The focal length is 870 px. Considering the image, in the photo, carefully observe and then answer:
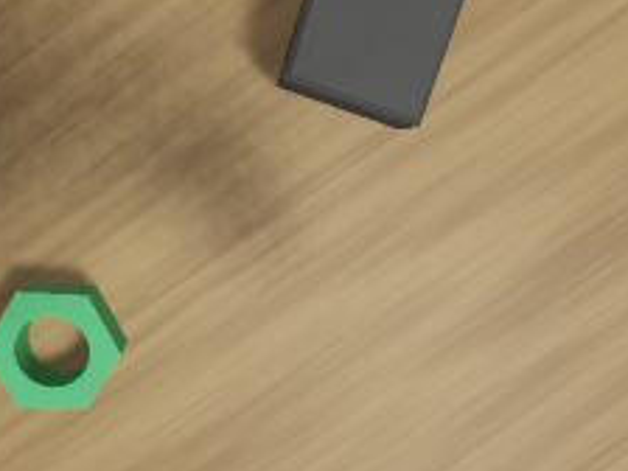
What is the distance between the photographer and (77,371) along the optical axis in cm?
19.9

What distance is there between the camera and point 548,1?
0.662 ft

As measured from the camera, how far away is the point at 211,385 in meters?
0.205

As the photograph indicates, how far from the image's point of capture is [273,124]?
0.655ft

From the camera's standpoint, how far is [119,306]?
0.201 meters

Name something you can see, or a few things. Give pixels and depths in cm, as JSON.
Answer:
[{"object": "cube", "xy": [371, 32], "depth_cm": 17.1}, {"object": "nut", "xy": [32, 371], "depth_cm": 19.2}]

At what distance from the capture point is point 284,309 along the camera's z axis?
204 mm
